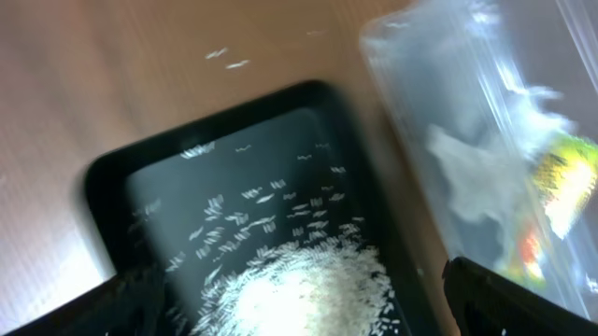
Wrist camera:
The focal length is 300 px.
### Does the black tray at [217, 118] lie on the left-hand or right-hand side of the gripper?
I'd say left.

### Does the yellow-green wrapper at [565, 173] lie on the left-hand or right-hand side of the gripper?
I'd say right.

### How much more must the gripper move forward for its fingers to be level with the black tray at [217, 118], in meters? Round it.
Something like 0.16 meters.

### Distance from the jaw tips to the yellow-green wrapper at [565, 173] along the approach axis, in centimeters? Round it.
Around 15 centimeters to go.

